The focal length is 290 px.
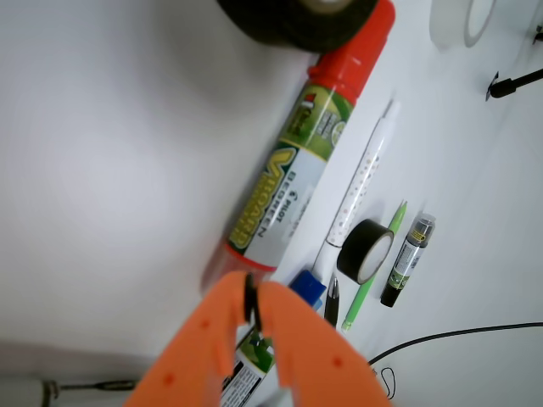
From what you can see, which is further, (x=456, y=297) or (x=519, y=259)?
(x=456, y=297)

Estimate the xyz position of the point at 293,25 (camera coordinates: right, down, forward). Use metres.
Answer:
(0.003, -0.046, 0.072)

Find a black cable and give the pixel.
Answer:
(458, 333)

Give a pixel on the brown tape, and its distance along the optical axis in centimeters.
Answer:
(366, 251), 19.5 centimeters

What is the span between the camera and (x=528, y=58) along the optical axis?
40.5 centimetres

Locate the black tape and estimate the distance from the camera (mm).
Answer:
(296, 17), 72 mm

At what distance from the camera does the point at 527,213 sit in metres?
0.484

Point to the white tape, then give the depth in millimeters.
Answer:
(461, 22), 144 millimeters

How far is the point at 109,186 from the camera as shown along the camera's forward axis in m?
0.073

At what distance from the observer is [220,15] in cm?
7.4

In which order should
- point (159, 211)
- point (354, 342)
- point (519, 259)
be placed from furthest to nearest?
point (519, 259) → point (354, 342) → point (159, 211)

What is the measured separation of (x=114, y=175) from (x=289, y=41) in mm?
56

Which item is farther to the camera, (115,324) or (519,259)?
(519,259)

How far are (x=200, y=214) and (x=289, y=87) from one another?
5.4cm

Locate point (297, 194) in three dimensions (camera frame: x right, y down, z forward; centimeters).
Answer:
(0.6, -0.5, 9.9)

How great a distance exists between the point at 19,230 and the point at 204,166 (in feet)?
0.153

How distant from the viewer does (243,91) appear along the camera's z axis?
0.088 metres

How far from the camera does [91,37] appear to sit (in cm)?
5.8

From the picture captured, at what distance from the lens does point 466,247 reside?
0.561m

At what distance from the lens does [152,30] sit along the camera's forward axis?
65 millimetres
